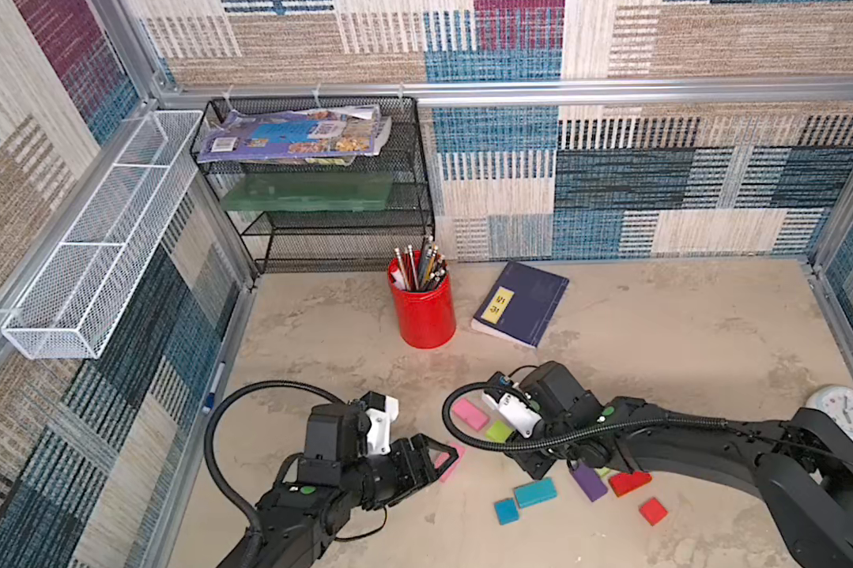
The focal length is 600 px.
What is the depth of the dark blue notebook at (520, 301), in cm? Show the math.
Real span ≈ 14.9 cm
Endpoints: (486, 286), (555, 316)
Span in pixels = sqrt((555 - 486)^2 + (316 - 286)^2) = 75 px
Depth = focal length * real span / span in pixels = 600 * 14.9 / 75 = 119.2 cm
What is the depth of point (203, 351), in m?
1.110
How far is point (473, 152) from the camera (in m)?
1.077
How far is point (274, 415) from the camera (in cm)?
102.6
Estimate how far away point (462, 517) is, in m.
0.902
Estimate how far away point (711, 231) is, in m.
1.231
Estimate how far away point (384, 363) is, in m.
1.086
